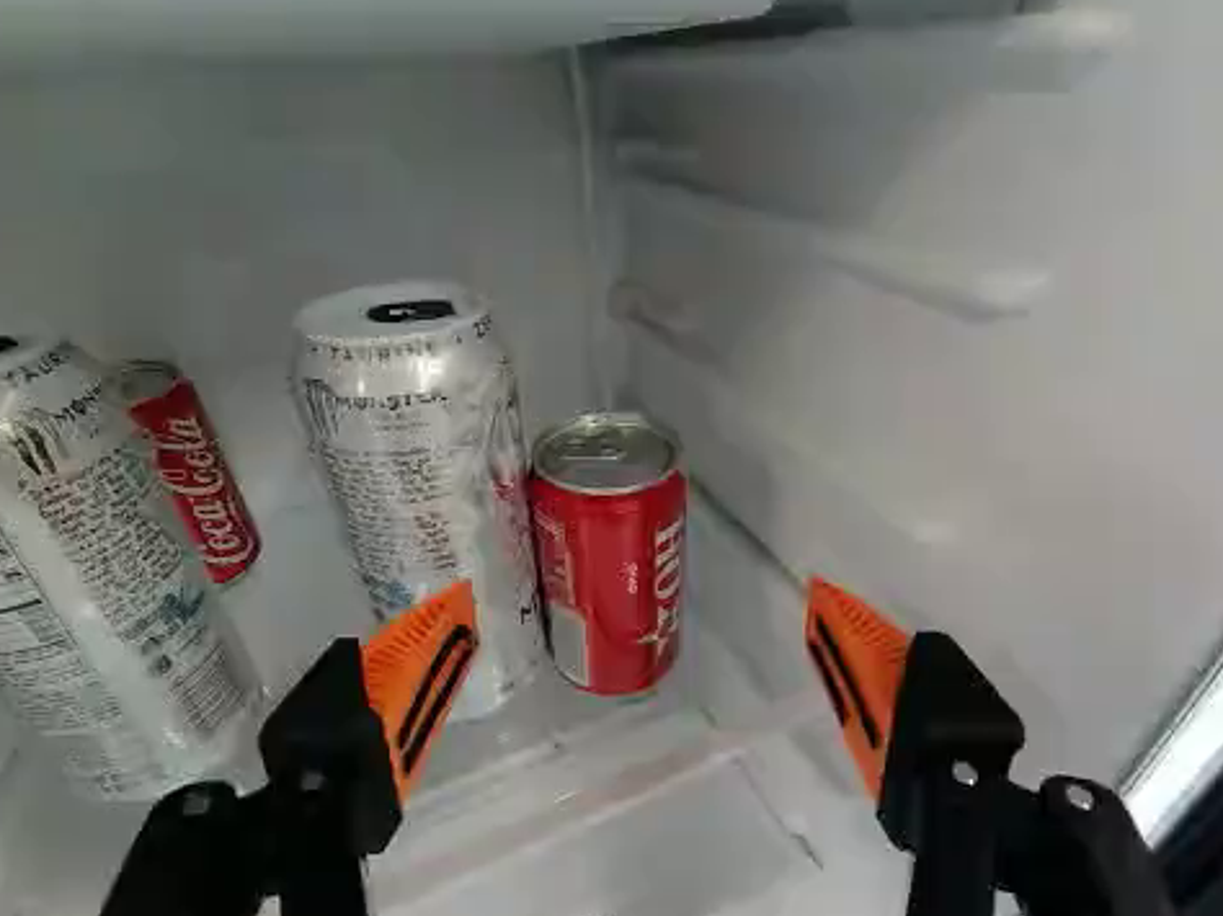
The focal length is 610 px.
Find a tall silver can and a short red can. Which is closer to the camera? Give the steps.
Tall silver can: pixel (406, 445), depth ≈ 17.5 cm
Short red can: pixel (610, 556), depth ≈ 21.1 cm
Comparison: 17.5 < 21.1
Answer: tall silver can
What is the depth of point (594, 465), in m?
0.212
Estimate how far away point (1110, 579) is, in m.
0.170
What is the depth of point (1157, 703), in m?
0.169
